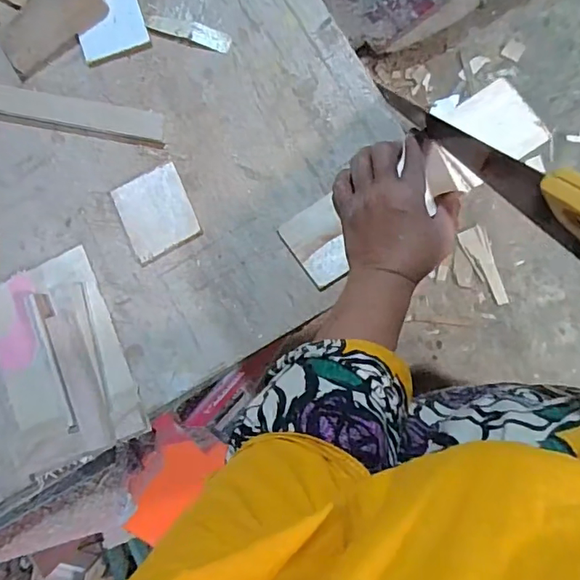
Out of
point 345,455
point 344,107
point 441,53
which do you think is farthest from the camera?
point 441,53

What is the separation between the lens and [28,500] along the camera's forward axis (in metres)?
0.57

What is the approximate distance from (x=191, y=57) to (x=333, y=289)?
0.929 ft

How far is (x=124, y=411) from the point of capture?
0.49 meters

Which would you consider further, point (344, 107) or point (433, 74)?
point (433, 74)

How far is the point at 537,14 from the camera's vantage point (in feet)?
3.60

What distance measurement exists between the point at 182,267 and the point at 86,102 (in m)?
0.21

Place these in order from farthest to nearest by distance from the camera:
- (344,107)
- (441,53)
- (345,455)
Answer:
(441,53)
(344,107)
(345,455)

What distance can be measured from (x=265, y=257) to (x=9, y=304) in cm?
27.9

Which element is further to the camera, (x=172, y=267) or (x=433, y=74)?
(x=433, y=74)

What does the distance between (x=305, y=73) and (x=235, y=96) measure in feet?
0.24

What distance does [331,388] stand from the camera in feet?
1.11

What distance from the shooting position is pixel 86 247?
20.34 inches

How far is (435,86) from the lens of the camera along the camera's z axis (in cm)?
114.9

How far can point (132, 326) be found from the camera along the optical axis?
50.8 centimetres

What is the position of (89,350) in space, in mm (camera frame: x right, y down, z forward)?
(-205, 62, 502)

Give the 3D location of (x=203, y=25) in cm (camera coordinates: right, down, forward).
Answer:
(-9.0, -27.7, 50.1)

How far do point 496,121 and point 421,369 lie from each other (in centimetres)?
78.5

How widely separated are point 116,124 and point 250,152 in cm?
14.8

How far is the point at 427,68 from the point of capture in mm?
1140

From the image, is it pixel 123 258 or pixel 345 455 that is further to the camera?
pixel 123 258

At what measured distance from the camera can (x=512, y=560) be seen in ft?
0.59

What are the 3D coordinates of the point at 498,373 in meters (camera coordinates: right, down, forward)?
(0.460, 0.182, 1.139)
